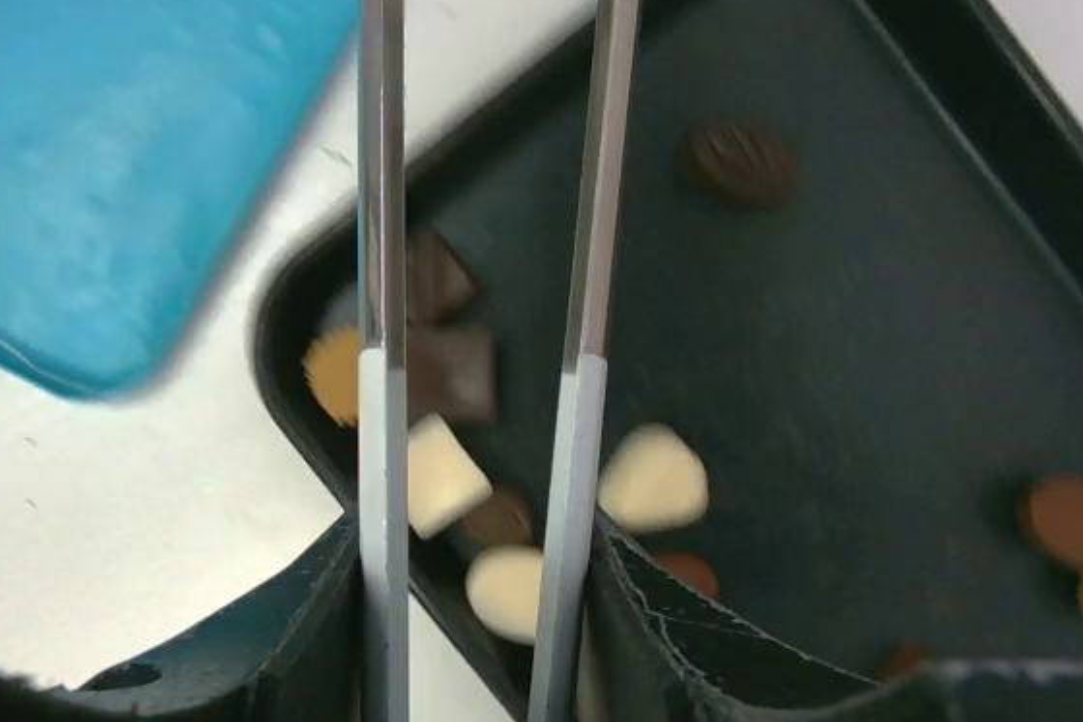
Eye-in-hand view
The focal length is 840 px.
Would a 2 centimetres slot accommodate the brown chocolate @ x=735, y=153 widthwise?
No.

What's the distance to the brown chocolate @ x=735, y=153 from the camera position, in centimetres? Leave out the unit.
25.3

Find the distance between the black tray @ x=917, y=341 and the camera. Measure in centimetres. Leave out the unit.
26.9

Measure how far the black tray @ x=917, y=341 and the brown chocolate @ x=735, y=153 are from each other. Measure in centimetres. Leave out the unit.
8.6

